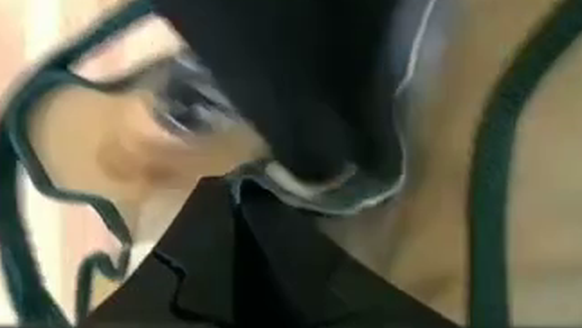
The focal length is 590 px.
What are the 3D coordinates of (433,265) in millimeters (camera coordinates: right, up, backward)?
(49, -36, -227)

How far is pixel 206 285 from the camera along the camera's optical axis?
68mm

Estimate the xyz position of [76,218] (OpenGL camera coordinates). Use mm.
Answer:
(-91, -24, -240)

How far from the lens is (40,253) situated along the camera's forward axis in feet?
0.78

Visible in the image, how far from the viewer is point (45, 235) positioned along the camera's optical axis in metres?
0.24

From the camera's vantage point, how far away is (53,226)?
239 mm

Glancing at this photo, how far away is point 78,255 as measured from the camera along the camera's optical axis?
23.7 centimetres

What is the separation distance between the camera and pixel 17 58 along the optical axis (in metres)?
0.24

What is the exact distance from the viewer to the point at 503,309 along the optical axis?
0.741 ft

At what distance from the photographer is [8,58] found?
245mm

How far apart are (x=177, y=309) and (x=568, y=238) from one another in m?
0.20

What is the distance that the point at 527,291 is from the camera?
0.750 ft

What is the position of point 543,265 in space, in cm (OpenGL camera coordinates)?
(8.6, -3.5, -22.9)
